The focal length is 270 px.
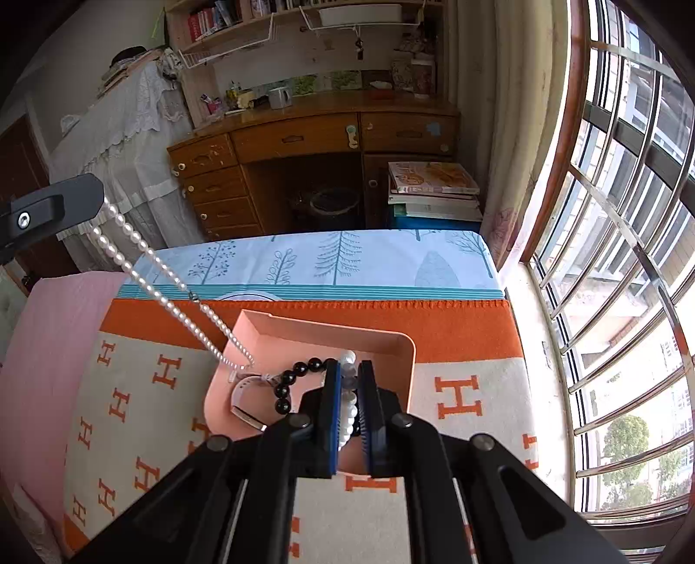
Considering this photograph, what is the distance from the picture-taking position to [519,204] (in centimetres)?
45.7

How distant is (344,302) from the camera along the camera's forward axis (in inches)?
12.48

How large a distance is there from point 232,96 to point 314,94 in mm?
453

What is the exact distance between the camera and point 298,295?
0.334 m

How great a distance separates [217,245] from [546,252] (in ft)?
3.125

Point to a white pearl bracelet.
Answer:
(348, 417)

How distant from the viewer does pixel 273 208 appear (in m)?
1.240

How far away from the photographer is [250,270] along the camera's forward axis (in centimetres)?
37.2

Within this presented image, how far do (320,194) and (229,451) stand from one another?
1.337m

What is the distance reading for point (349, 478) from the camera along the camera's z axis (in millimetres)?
199

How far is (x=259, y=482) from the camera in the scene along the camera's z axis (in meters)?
0.052

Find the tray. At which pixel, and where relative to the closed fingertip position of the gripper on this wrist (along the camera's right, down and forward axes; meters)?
[404,347], offset (0.051, 0.009, 0.112)

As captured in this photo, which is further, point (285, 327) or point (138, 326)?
point (138, 326)

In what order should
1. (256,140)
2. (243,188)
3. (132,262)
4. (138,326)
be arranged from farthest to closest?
(132,262) > (243,188) > (256,140) > (138,326)

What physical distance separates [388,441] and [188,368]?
0.979ft

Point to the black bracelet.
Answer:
(300, 373)

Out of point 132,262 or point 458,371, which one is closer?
point 458,371

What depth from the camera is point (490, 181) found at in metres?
0.539

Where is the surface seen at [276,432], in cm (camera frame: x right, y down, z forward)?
(-2.2, 4.0, 7.1)

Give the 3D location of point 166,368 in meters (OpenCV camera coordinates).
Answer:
(-0.239, 0.092, 0.281)

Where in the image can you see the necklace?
(174,278)
